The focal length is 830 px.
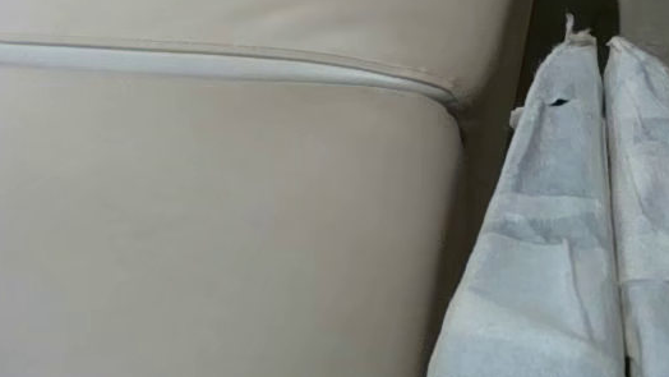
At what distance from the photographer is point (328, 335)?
397 mm

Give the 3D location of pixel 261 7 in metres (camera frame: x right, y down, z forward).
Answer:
(-0.048, -0.124, 0.578)

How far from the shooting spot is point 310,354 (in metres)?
0.391

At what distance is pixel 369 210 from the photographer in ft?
1.451

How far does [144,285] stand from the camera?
0.430m

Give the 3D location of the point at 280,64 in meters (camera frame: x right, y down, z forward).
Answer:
(-0.032, -0.078, 0.535)

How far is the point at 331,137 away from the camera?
18.99 inches

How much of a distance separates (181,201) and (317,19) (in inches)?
6.52

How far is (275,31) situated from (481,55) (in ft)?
0.449

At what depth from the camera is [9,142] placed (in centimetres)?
51.8

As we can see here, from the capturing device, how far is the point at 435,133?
19.06 inches

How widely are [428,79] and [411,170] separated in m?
0.079

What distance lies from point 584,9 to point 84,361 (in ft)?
3.302

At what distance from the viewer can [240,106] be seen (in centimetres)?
51.3

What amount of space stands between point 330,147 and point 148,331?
0.444 ft

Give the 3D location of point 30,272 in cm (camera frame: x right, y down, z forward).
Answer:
(-14.3, 3.9, 44.8)

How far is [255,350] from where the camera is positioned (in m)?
0.396
